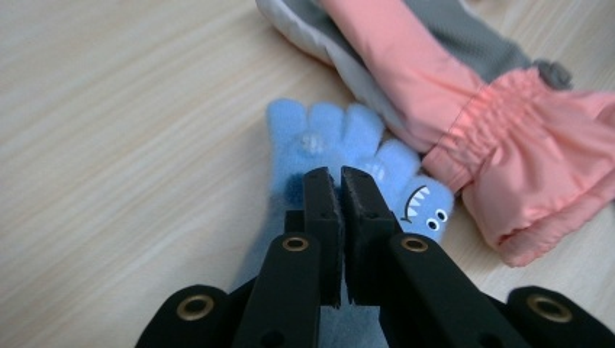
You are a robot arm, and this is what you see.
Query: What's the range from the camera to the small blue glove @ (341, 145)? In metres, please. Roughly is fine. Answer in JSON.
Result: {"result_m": 0.13}
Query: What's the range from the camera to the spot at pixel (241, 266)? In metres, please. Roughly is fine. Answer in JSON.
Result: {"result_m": 0.14}
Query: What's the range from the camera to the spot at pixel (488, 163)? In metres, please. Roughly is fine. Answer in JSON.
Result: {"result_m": 0.13}
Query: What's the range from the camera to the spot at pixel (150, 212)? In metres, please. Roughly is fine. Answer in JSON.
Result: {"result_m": 0.15}
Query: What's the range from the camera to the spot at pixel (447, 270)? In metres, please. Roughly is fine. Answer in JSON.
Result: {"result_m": 0.06}
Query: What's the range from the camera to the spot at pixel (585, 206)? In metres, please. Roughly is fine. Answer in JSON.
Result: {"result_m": 0.11}
